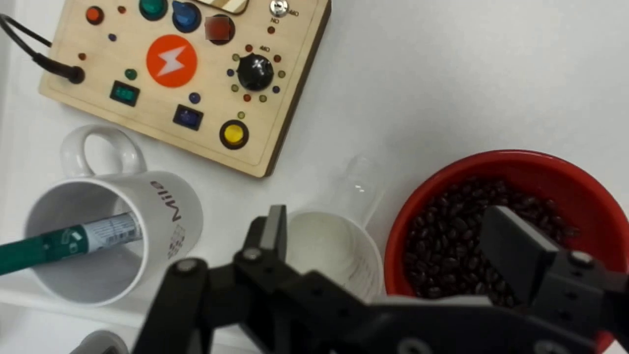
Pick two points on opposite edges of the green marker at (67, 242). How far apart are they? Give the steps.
Real size ≈ 1.8 cm
Opposite edges: (64, 228), (71, 256)
Size in pixels = √((71 − 64)² + (256 − 228)²) = 29 px
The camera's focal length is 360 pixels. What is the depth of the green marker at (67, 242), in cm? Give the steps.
Depth = focal length × real size ÷ size in pixels = 360 × 1.8 ÷ 29 = 22.3 cm
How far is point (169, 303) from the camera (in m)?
0.091
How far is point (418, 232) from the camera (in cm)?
28.7
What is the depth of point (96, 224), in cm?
23.8
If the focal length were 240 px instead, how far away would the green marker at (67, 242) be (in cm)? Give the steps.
Depth = focal length × real size ÷ size in pixels = 240 × 1.8 ÷ 29 = 14.9 cm
